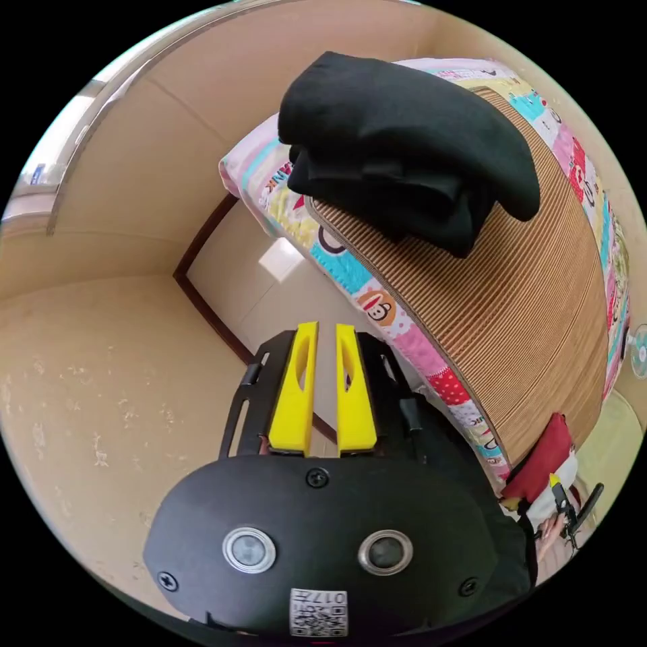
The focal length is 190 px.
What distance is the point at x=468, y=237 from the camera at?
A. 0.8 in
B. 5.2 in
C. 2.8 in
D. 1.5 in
B
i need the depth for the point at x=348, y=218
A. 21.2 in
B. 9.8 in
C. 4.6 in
B
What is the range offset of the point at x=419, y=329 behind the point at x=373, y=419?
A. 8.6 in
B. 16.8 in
A
